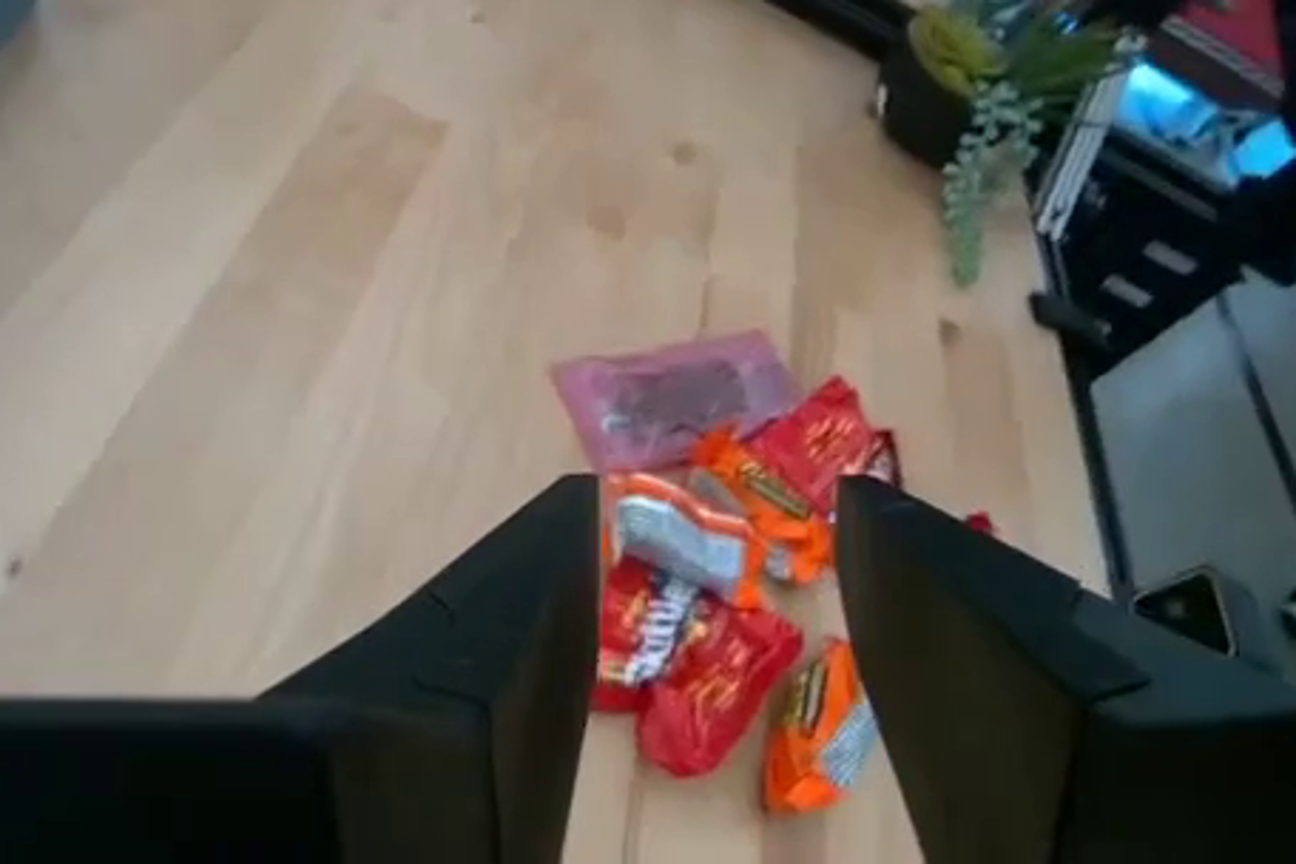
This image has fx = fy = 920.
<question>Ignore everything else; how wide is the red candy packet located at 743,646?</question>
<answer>33 mm</answer>
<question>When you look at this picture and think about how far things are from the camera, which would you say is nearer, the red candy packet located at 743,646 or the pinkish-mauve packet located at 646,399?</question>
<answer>the red candy packet</answer>
